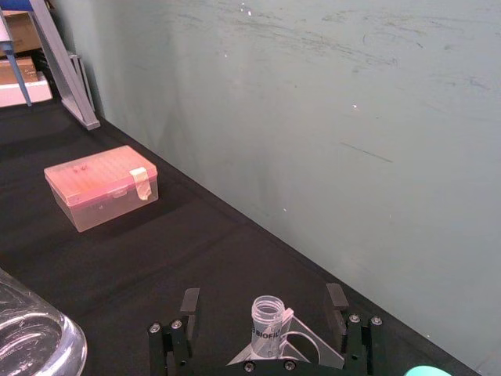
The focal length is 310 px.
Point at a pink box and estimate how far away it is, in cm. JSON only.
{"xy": [98, 187], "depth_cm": 36.3}
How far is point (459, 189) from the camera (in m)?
0.538
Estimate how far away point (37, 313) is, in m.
0.244
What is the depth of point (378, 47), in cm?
54.6
